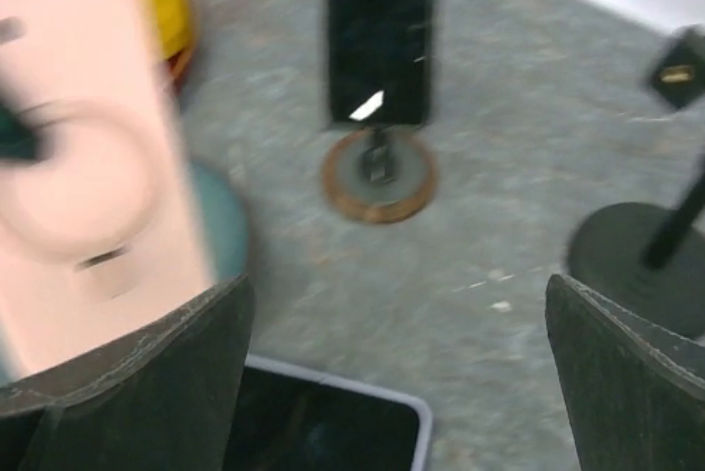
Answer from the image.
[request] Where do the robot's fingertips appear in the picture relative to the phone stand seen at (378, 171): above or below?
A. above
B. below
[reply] B
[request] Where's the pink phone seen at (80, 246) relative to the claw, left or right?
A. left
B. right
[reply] A
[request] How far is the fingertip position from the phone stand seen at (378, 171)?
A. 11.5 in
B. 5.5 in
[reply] A
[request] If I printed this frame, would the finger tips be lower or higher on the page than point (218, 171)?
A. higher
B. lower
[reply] B
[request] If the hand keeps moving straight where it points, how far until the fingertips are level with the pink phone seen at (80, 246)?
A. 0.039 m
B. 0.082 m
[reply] A
